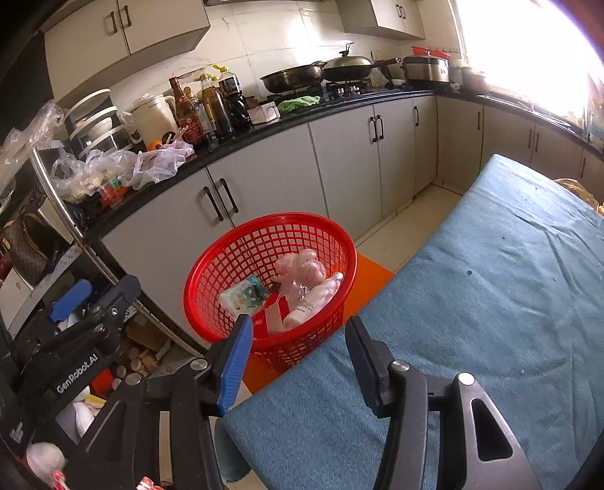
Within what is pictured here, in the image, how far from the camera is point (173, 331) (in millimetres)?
817

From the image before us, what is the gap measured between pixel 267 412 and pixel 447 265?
21.4 centimetres

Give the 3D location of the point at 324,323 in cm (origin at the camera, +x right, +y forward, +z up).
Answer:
(2.4, 20.0, -5.7)

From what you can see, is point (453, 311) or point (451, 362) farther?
point (453, 311)

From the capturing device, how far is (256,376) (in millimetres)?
344

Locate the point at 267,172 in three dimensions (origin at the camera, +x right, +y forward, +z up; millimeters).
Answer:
(-100, 740, 299)

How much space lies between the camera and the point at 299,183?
841 millimetres

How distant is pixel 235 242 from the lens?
1.093 feet

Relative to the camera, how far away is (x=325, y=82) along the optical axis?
3.465ft

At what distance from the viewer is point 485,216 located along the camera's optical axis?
0.235 meters

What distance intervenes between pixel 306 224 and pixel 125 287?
0.241 meters

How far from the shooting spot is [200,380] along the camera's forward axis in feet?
0.234

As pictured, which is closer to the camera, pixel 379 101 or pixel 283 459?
pixel 283 459

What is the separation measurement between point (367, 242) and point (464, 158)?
990 millimetres

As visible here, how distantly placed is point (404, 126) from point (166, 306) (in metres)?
1.427

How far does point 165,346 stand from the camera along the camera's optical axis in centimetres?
94.6

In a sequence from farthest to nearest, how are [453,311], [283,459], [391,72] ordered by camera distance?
[391,72] → [453,311] → [283,459]

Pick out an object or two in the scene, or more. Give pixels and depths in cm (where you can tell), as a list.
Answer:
- blue cloth [490,301]: 15.9 cm
- white bottle [313,297]: 24.2 cm
- red mesh basket [234,259]
- pink plastic bag [299,265]: 30.1 cm
- green cartoon packet [245,296]: 32.4 cm
